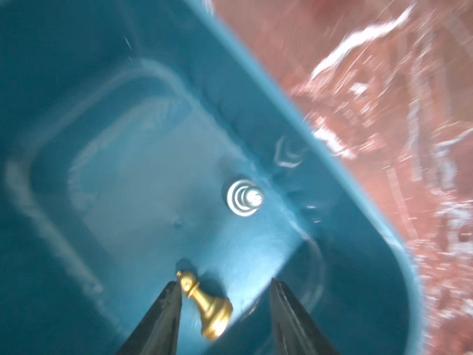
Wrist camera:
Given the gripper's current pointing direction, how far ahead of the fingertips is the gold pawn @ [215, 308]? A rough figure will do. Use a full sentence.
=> Moving straight along its axis, the tool tip reaches the level of the gold pawn @ [215, 308] after 2 cm.
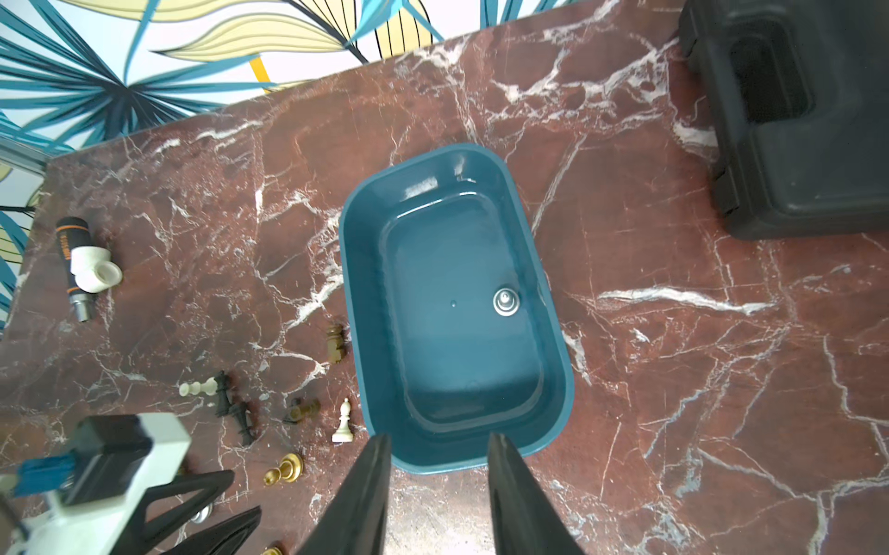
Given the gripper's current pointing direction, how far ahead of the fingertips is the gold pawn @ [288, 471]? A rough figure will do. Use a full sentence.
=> Moving straight along its axis, the tool tip reaches the level of the gold pawn @ [288, 471] after 14 cm.
